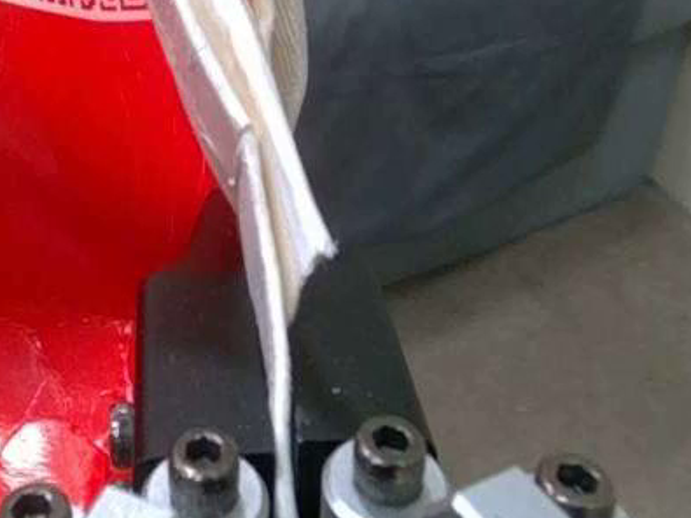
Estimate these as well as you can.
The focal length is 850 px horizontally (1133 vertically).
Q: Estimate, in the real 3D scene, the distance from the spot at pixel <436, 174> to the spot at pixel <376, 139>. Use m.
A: approx 0.074 m
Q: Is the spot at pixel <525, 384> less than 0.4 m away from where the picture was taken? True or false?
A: False.
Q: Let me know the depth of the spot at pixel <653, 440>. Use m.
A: About 0.873 m from the camera.
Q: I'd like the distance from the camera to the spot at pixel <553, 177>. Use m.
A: Depth: 0.998 m.
